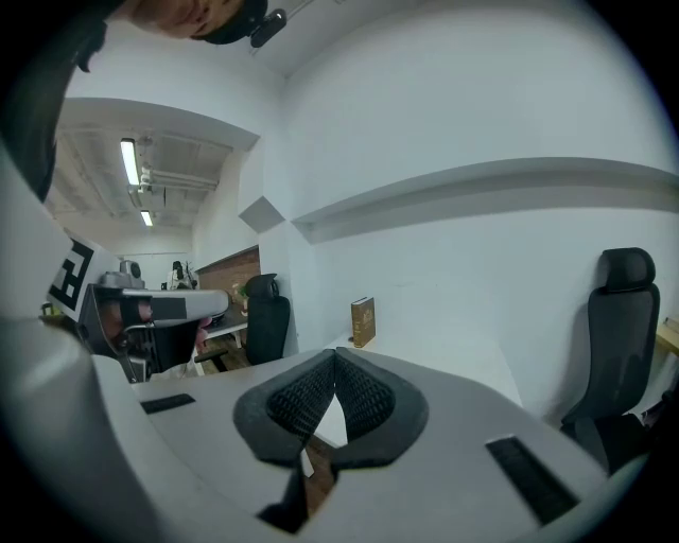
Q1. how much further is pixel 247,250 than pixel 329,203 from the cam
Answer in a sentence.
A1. The extra depth of pixel 247,250 over pixel 329,203 is 78.4 cm.

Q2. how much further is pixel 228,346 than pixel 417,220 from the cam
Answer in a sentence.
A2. The extra depth of pixel 228,346 over pixel 417,220 is 145.6 cm.

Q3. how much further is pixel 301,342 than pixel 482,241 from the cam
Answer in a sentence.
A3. The extra depth of pixel 301,342 over pixel 482,241 is 44.2 cm.

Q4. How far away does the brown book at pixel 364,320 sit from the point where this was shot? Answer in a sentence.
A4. The brown book at pixel 364,320 lies at roughly 74.9 cm from the camera.

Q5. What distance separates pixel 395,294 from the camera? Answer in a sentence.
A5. The picture puts pixel 395,294 at a depth of 76.7 cm.

